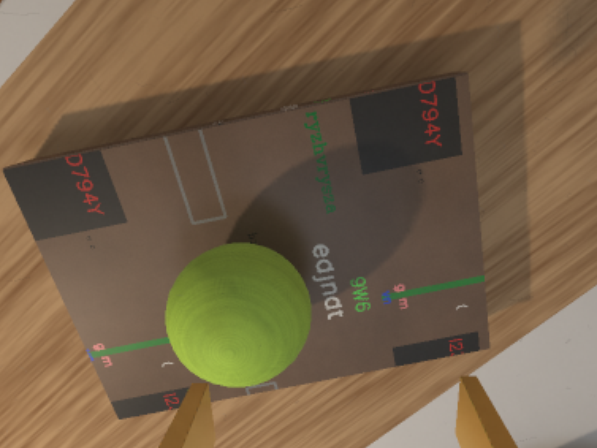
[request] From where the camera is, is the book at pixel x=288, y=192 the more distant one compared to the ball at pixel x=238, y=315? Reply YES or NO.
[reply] YES
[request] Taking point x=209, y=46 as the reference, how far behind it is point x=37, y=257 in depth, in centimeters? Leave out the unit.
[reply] 3.8
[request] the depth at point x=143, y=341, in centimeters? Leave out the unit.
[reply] 26.0
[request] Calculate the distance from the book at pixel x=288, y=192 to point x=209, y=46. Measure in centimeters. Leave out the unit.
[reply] 8.3
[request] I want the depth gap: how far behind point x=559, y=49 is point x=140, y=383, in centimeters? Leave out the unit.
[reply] 3.7
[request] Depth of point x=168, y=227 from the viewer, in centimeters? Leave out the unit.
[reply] 23.9
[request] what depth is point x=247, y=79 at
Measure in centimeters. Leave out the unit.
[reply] 24.3
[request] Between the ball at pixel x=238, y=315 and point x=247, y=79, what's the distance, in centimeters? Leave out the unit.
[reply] 12.6
